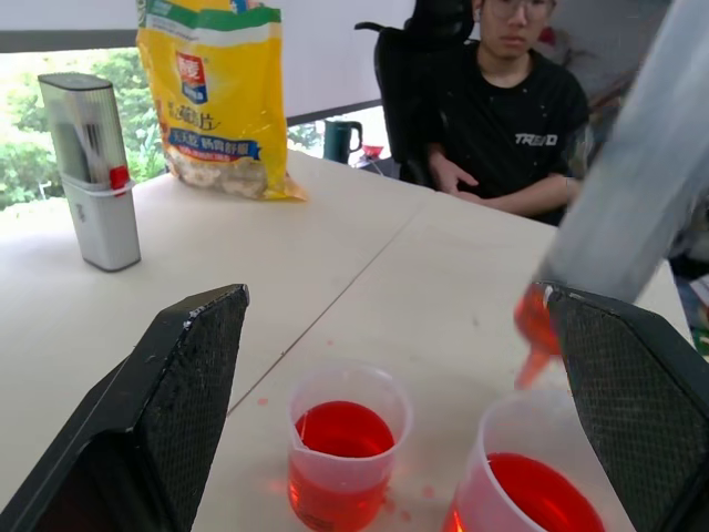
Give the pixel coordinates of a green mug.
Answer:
(338, 140)

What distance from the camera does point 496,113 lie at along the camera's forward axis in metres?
1.038

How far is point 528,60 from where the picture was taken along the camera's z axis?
3.376ft

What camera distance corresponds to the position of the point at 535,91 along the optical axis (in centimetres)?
102.0

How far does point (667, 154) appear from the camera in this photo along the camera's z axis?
0.140m

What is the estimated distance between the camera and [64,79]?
40.3 cm

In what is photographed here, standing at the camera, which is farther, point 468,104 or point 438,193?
point 468,104

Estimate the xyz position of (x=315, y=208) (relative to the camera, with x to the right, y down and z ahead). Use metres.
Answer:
(-0.055, -0.092, 0.666)

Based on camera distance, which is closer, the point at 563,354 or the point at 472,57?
the point at 563,354

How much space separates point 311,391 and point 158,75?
1.693 ft

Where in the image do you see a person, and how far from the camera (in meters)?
(510, 111), 1.031 meters

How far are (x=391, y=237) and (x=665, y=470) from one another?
559 mm

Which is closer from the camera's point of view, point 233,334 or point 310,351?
point 233,334

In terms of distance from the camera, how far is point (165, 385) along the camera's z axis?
6.4 centimetres

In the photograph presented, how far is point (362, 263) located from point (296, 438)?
0.321 m

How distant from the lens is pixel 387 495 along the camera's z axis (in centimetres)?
30.1

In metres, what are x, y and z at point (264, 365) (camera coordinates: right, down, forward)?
(-0.077, 0.085, 0.388)

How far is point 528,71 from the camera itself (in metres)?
1.028

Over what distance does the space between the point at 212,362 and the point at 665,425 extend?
2.95 inches
